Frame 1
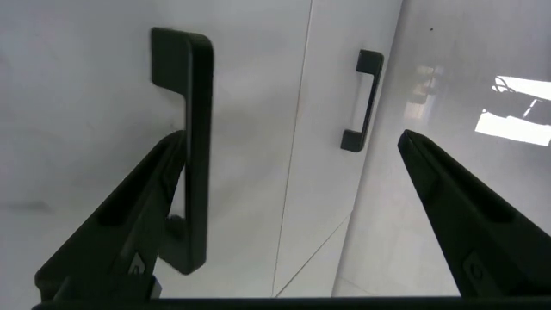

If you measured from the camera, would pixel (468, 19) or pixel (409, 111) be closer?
Pixel (468, 19)
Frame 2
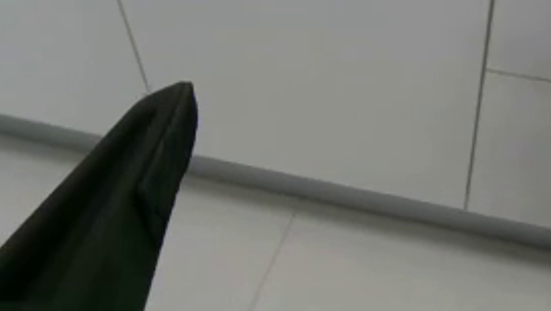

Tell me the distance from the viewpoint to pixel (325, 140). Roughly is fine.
About 0.75 metres
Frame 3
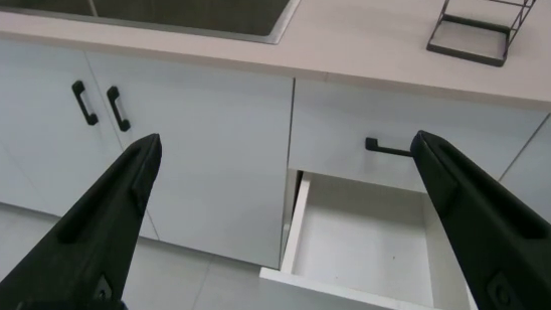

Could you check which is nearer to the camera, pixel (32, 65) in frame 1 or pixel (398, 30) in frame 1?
Pixel (32, 65) in frame 1
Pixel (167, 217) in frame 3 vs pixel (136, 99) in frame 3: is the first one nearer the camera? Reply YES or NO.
NO
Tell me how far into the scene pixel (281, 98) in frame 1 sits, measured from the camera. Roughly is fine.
About 0.22 metres
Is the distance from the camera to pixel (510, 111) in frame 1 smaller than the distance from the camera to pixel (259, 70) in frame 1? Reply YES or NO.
NO
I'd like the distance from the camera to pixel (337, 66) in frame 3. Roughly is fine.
About 0.52 metres
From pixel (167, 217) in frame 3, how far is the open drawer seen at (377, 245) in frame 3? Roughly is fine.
About 0.56 metres
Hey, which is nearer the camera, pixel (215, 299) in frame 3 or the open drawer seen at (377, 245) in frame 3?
The open drawer seen at (377, 245) in frame 3
